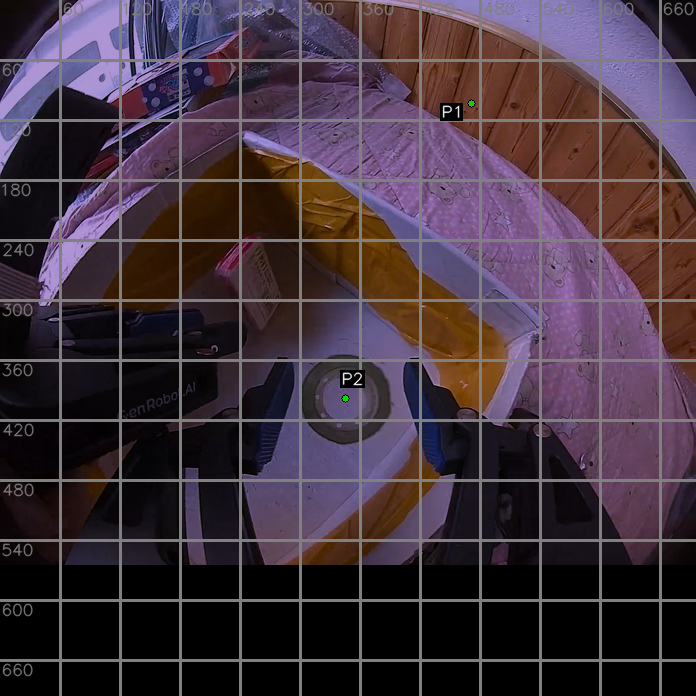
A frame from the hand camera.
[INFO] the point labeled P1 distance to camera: 14 inches
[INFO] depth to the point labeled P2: 8 inches
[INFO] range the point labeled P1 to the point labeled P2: 20 inches
